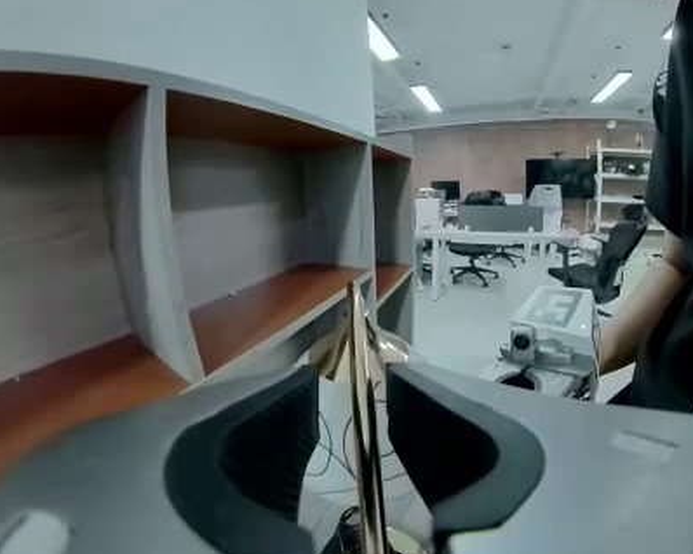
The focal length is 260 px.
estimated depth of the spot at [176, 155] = 10.0 inches
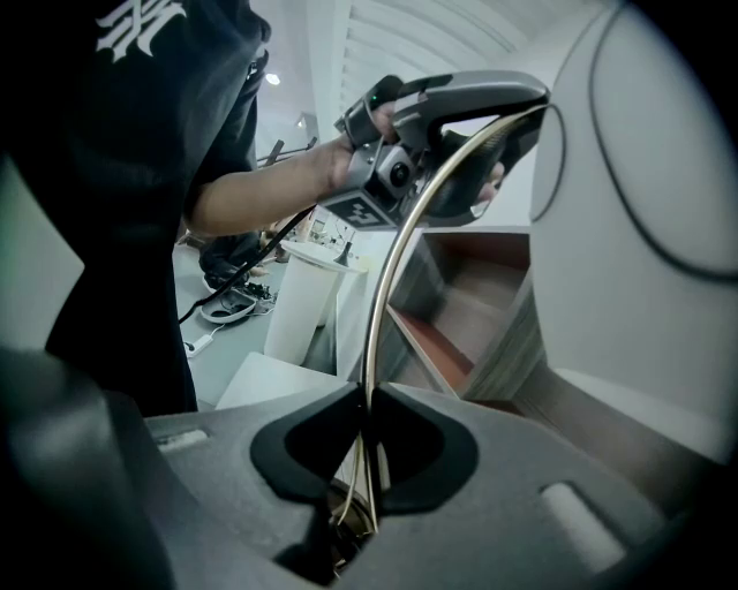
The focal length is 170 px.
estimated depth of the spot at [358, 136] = 4.5 inches
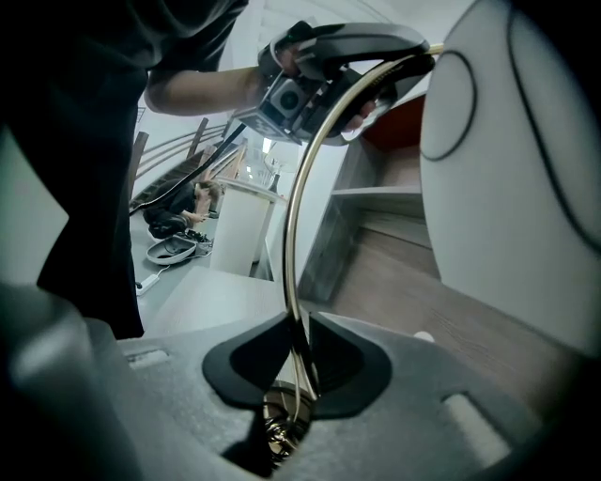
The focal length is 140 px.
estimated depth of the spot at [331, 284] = 18.8 inches
